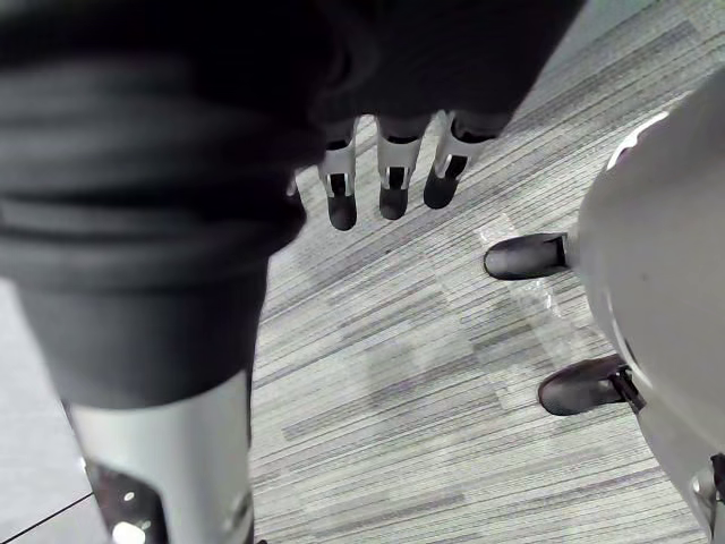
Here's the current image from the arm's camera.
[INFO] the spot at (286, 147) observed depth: 4.6 cm
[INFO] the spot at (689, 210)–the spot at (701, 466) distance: 15.2 cm
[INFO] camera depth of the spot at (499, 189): 57.9 cm
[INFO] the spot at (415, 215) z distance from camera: 63.7 cm
